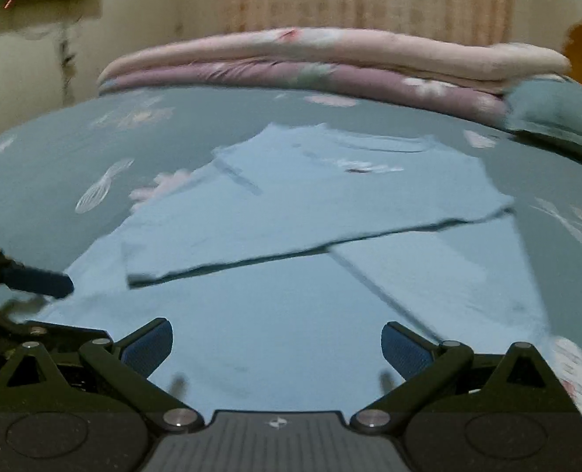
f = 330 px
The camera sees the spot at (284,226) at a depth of 26.7 cm.
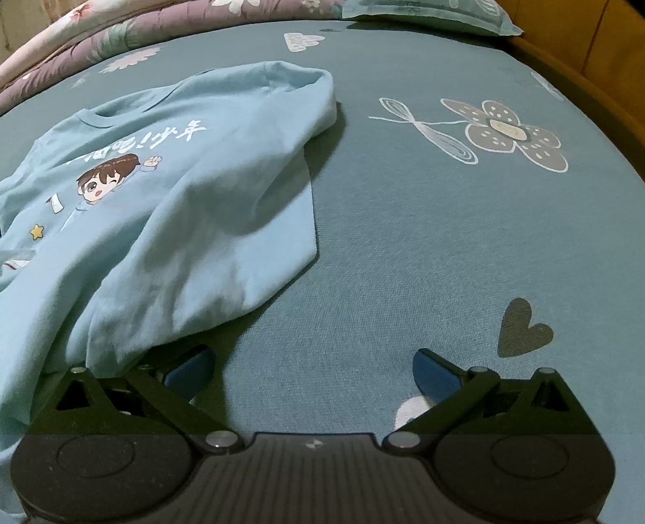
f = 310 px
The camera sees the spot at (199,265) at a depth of 13.2 cm.
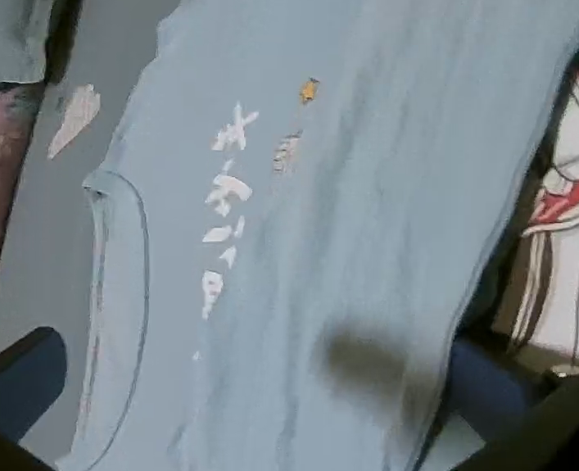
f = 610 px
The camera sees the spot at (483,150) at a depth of 15.3 cm.
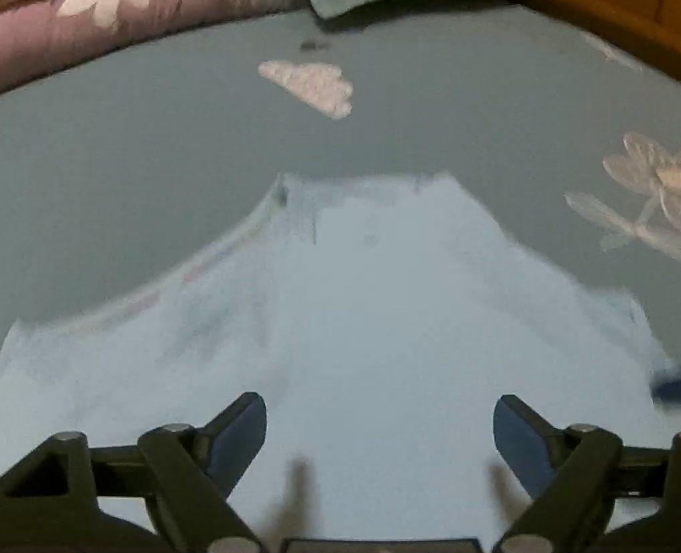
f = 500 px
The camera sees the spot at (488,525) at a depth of 17.4 cm.
